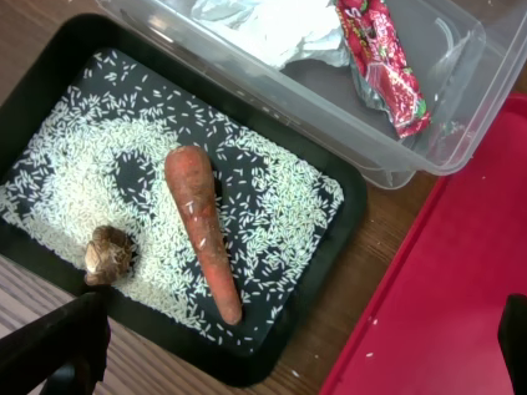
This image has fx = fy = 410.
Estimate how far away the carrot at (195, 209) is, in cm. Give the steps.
True span ≈ 13.0 cm
Opposite edges: (182, 147), (218, 309)
Apparent span = sqrt((218 - 182)^2 + (309 - 147)^2) = 166 px
Depth = focal length * true span / apparent span = 410 * 13.0 / 166 = 32.1 cm
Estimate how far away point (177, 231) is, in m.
0.332
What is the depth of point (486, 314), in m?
0.358
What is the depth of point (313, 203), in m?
0.350
